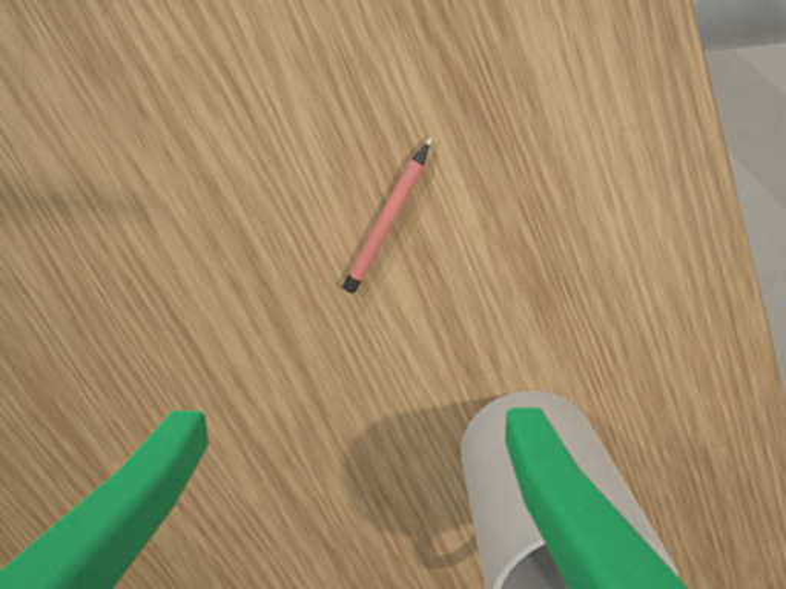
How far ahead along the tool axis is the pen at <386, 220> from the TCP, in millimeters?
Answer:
196 millimeters or so.
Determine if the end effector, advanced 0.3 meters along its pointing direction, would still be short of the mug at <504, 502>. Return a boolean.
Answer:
false
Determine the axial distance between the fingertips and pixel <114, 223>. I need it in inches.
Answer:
I'd say 8.0 inches.
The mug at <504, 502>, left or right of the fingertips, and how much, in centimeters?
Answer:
I'd say 6.0 centimeters to the right.
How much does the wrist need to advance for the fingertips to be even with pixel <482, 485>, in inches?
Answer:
Approximately 5.8 inches.
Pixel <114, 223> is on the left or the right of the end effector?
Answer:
Pretty sure it's left.
